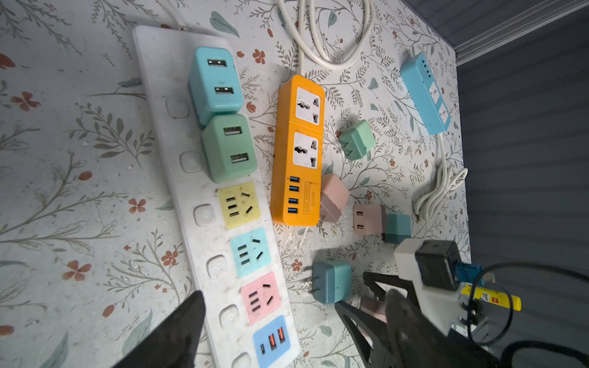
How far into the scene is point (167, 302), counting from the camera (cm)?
17.8 centimetres
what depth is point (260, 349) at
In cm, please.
18.9 centimetres
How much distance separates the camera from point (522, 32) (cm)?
54.3 centimetres
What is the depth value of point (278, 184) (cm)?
22.7 centimetres
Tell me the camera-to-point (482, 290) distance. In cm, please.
46.5 centimetres
